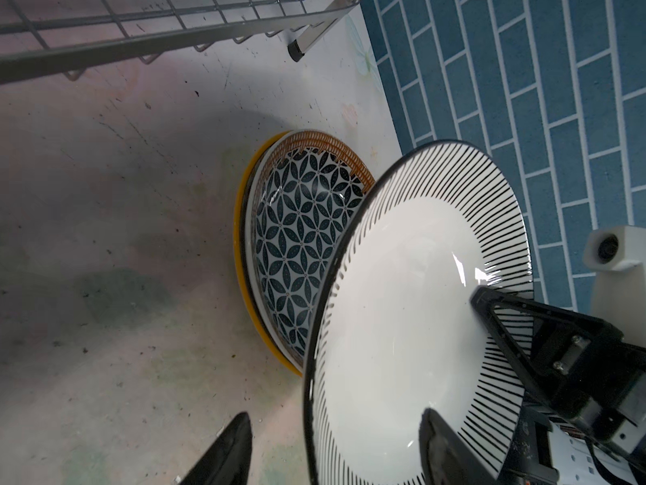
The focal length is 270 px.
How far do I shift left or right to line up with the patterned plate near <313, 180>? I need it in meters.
Left 0.021 meters.
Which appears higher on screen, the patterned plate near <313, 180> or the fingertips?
The patterned plate near <313, 180>.
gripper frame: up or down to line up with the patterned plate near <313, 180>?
Up.
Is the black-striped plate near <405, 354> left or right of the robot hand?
Right.
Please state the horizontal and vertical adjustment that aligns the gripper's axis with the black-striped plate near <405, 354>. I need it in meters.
Right 0.041 meters; down 0.032 meters.
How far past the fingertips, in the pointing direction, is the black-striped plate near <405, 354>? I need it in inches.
2.3 inches.
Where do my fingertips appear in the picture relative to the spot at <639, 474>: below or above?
Above.
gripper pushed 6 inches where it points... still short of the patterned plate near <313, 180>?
Yep.
